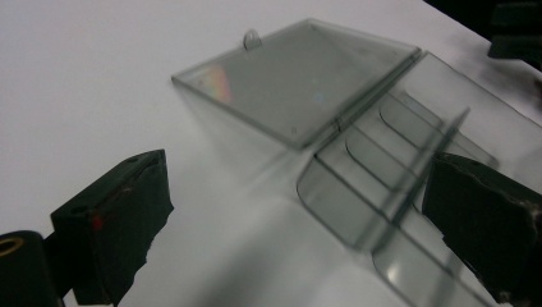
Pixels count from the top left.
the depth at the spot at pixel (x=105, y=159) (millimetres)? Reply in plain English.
Close to 169 mm.
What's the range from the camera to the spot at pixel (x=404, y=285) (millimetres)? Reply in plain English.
Depth: 165 mm.
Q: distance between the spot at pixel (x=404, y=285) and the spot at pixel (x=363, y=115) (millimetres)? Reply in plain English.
I'd say 137 mm.
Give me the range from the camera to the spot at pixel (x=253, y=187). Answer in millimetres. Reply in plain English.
I'd estimate 181 mm.
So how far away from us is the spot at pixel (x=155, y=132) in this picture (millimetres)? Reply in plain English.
The camera is 187 mm from the spot at pixel (x=155, y=132).
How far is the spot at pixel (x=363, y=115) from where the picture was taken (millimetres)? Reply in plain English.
That's 243 mm.
